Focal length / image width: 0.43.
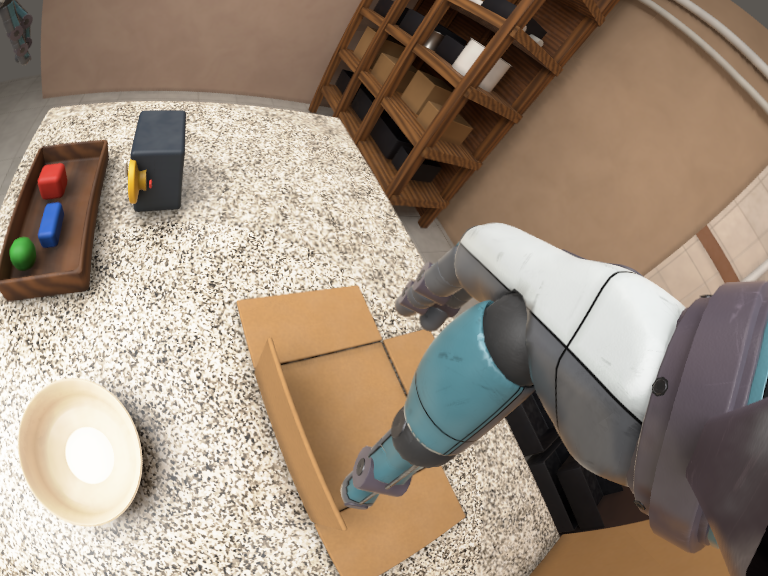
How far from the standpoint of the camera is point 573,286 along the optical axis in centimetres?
7.7

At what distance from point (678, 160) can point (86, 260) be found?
2.421 meters

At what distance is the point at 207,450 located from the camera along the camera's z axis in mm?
329

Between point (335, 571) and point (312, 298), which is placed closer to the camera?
point (335, 571)

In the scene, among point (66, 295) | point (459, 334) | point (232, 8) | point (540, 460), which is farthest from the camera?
point (232, 8)

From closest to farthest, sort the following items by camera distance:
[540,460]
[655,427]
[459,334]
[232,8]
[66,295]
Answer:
[655,427] → [459,334] → [66,295] → [540,460] → [232,8]

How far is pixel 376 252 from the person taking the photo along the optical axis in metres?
0.672

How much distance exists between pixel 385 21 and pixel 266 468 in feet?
8.969

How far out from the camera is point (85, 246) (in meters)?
0.326

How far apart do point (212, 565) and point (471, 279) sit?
41.9cm

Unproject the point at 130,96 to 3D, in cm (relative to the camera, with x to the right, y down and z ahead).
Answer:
(-221.3, -167.2, 190.1)

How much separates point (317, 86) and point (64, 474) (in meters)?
3.564

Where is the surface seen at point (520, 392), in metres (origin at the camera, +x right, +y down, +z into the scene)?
(0.042, 0.032, 0.091)

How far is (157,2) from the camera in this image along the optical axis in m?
1.410

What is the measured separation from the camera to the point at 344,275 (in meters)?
0.596

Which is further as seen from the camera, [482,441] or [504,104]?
[504,104]

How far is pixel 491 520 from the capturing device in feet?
1.451

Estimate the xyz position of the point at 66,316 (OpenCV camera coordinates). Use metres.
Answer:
(-0.444, 0.040, 0.303)

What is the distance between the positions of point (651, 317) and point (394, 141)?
2.406 metres

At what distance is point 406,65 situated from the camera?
1871 mm

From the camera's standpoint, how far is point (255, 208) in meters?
0.581

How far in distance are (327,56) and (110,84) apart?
2101 millimetres

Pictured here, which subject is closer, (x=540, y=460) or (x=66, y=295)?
(x=66, y=295)
